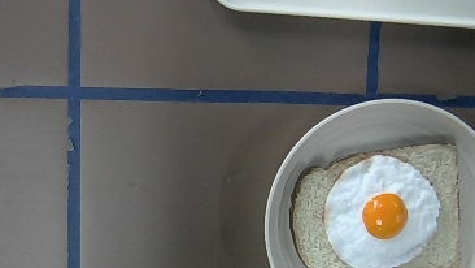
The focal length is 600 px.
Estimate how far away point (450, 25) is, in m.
0.477
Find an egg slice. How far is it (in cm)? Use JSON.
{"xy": [382, 204], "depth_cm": 47.3}
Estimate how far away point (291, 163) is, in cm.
47.3
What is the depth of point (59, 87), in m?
0.481
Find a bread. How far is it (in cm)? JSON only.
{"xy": [434, 159], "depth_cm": 48.1}
